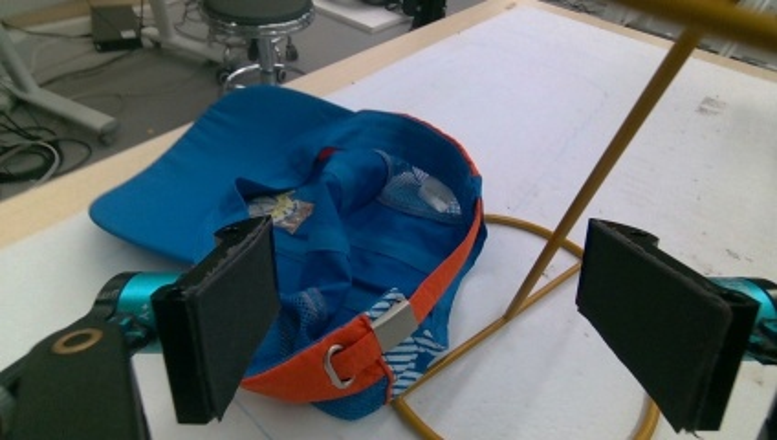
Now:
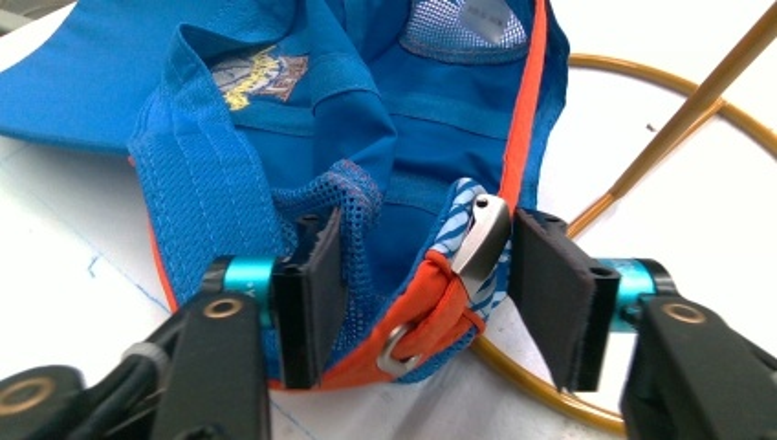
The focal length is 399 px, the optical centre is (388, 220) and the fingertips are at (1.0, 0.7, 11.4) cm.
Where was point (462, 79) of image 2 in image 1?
[414, 229]
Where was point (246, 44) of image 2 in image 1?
[274, 190]
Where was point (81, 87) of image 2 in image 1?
[165, 203]
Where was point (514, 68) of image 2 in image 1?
[449, 229]
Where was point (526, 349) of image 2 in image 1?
[438, 421]
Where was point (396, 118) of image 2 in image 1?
[366, 254]
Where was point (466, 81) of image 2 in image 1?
[416, 230]
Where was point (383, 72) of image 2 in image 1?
[364, 219]
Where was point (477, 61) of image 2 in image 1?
[426, 216]
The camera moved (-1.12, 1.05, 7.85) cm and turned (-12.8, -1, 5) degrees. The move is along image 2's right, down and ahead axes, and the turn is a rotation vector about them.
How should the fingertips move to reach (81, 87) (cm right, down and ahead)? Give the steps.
In image 1: (165, 203)
Lens distortion: small
With the camera's turn undone = (165, 203) rotated by (12.8, 1, -5) degrees = (163, 132)
Shift in x = 163 - 81 = 82 px
Pixels from centre = 163 - 388 = -225 px
Depth = (focal length × move right - pixels from centre × move ahead) / shift = (399 × (-1.12) - (-225) × 7.85) / 82 = (-446.88 - (-1766.25)) / 82 = 1319.37 / 82 = 16.1 cm
Right of the camera = (x - centre x) × depth / focal length = (81 - 388) × 16.1 / 399 = -12.4 cm
Down from the camera = (y - centre y) × depth / focal length = (87 - 220) × 16.1 / 399 = -5.4 cm
From the fingertips = (right, down, depth) - fingertips = (-12.4, -5.4, 16.1) - (1.0, 0.7, 11.4) = (-13.4, -6.1, 4.7) cm
Is that point where the fingertips would close? no
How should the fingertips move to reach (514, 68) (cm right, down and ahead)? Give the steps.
In image 1: (449, 229)
Lens distortion: small
With the camera's turn undone = (449, 229) rotated by (12.8, 1, -5) degrees = (454, 133)
Shift in y = 133 - 68 = 65 px
Pixels from centre = 133 - 220 = -87 px
Depth = (focal length × move down - pixels from centre × move ahead) / shift = (399 × 1.05 - (-87) × 7.85) / 65 = (418.95 - (-682.95)) / 65 = 1101.9 / 65 = 17.0 cm
Right of the camera = (x - centre x) × depth / focal length = (514 - 388) × 17.0 / 399 = 5.4 cm
Down from the camera = (y - centre y) × depth / focal length = (68 - 220) × 17.0 / 399 = -6.5 cm
From the fingertips = (right, down, depth) - fingertips = (5.4, -6.5, 17.0) - (1.0, 0.7, 11.4) = (4.4, -7.2, 5.6) cm
Is that point where the fingertips would close? no
